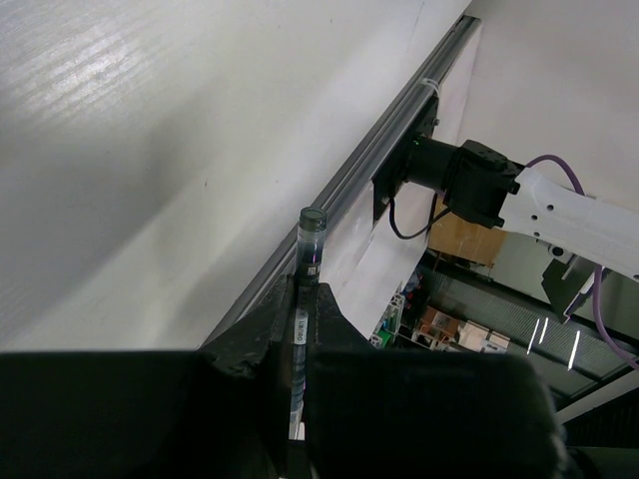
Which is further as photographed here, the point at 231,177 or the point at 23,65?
the point at 231,177

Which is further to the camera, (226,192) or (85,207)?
(226,192)

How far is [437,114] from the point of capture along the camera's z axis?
59.6cm

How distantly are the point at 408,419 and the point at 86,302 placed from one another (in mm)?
188

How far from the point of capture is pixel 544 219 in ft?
1.411

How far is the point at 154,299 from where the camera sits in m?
0.219

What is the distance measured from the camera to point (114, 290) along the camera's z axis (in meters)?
0.191

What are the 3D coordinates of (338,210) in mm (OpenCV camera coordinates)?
(20, -34, 410)

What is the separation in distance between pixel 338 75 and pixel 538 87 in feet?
1.725

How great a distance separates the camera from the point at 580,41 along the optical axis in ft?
1.916

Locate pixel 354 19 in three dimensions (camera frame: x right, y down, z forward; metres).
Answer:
(0.027, -0.168, 0.293)

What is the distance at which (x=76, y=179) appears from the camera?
152 millimetres

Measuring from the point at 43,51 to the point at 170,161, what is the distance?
2.76 inches

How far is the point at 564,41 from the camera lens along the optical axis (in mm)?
595

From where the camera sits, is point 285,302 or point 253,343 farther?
point 285,302

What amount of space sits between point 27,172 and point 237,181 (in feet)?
0.394

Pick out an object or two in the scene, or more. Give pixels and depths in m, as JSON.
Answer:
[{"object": "slim dark pen", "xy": [311, 239], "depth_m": 0.133}]

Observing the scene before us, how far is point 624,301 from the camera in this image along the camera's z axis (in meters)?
1.066
